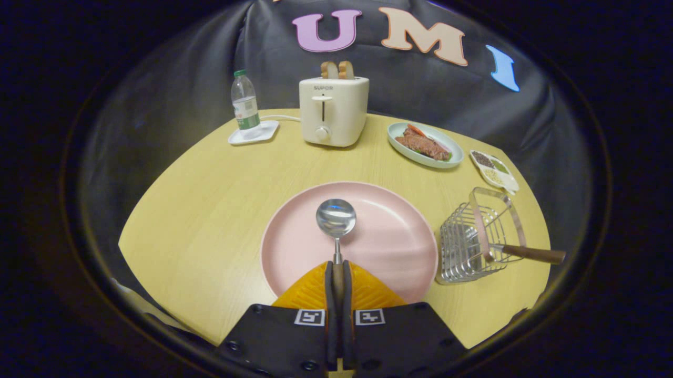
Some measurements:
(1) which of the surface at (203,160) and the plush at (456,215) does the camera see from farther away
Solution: can't see any plush
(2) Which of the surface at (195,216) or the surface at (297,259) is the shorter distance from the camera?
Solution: the surface at (297,259)
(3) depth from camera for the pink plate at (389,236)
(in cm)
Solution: ~22.1 cm
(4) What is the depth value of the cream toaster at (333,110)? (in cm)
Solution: ~29.4 cm
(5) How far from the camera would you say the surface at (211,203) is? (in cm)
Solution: ~25.7 cm
